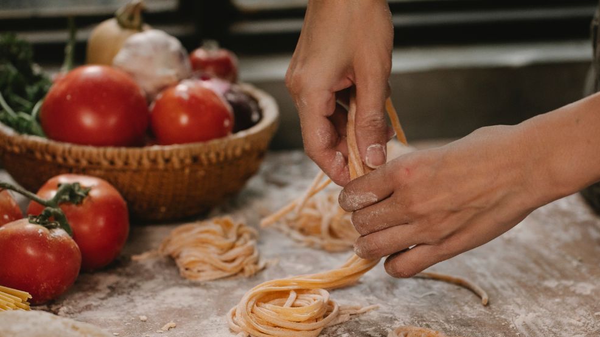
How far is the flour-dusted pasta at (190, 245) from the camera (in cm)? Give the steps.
Opposite edges: (132, 257), (257, 242)
Actual span: about 11.0 cm
Span in the image = sqrt((257 - 132)^2 + (257 - 242)^2) = 126 px
Focal length: about 1450 px
Depth = focal length * actual span / span in the image = 1450 * 11.0 / 126 = 126.6 cm
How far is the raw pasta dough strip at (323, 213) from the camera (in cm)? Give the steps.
Opposite edges: (392, 100), (294, 239)
Actual span: about 15.7 cm
Span in the image = sqrt((392 - 294)^2 + (239 - 100)^2) = 170 px
Depth = focal length * actual span / span in the image = 1450 * 15.7 / 170 = 133.9 cm
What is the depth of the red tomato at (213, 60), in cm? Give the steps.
Opposite edges: (189, 61), (238, 61)
Actual span: about 4.9 cm
Span in the image = 238 - 189 = 49 px
Depth = focal length * actual span / span in the image = 1450 * 4.9 / 49 = 145.0 cm
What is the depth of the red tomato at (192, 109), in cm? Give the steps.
Opposite edges: (150, 112), (233, 113)
Actual span: about 7.6 cm
Span in the image = sqrt((233 - 150)^2 + (113 - 112)^2) = 83 px
Depth = focal length * actual span / span in the image = 1450 * 7.6 / 83 = 132.8 cm
